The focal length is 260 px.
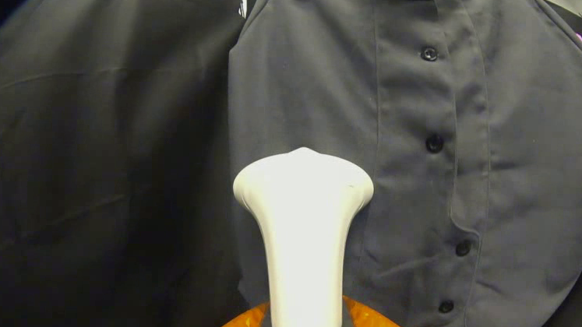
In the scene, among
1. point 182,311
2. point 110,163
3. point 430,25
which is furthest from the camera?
point 182,311

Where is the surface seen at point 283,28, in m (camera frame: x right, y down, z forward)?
(-0.011, -0.182, 0.259)

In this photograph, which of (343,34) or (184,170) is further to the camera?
(184,170)

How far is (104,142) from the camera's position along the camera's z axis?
51.5 centimetres

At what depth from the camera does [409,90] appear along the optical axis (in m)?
0.209

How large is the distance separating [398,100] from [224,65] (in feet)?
2.933

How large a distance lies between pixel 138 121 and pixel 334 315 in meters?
0.706

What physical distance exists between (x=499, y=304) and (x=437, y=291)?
8.4cm

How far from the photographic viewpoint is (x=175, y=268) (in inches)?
30.10

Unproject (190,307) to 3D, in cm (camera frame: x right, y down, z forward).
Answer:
(-40.8, 61.8, 78.4)

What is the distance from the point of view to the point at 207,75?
0.845m

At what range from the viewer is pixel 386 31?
0.216m

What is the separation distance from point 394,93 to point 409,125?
37mm

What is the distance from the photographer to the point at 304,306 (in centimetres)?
10.0

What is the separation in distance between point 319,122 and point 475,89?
0.158 m

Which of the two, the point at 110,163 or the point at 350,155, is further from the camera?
the point at 110,163

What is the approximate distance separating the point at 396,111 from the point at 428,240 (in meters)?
0.137

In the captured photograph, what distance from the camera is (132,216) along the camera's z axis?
613 millimetres

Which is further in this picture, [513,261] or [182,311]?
[182,311]

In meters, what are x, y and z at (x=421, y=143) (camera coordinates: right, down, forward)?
(0.114, -0.024, 0.206)

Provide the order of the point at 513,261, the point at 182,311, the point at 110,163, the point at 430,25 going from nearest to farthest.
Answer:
the point at 513,261 → the point at 430,25 → the point at 110,163 → the point at 182,311

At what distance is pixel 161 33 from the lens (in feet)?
2.156

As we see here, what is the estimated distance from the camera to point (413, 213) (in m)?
0.203
